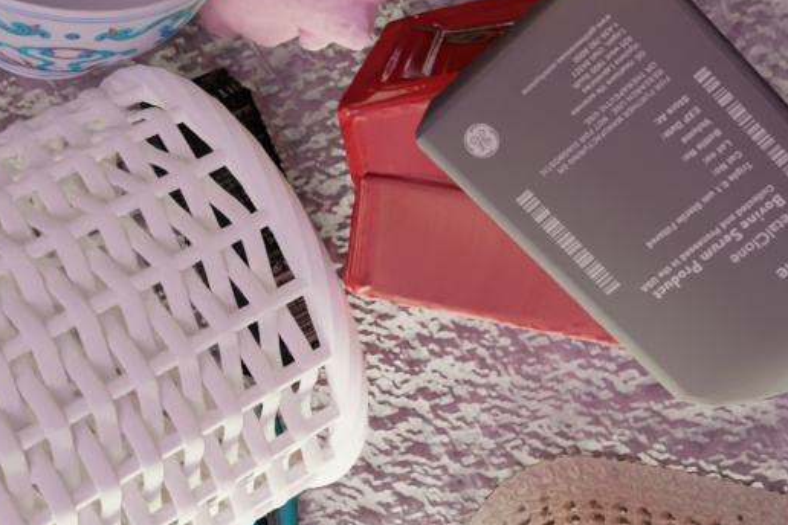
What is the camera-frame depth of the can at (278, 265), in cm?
61.9
